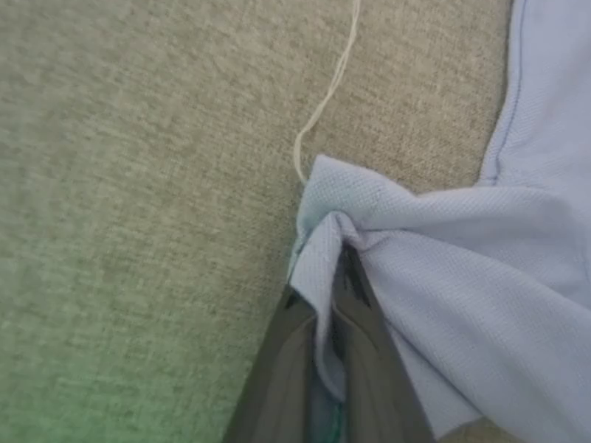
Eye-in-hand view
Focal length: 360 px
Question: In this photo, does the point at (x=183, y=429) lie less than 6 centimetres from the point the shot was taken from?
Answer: No

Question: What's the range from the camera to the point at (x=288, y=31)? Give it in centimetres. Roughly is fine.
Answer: 9

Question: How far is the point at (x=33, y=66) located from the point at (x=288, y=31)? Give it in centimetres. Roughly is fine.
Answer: 6

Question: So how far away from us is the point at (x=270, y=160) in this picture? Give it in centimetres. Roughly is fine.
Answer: 9

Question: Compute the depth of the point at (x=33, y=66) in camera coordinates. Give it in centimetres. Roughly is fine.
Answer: 8

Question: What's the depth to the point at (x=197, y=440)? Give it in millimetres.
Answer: 89

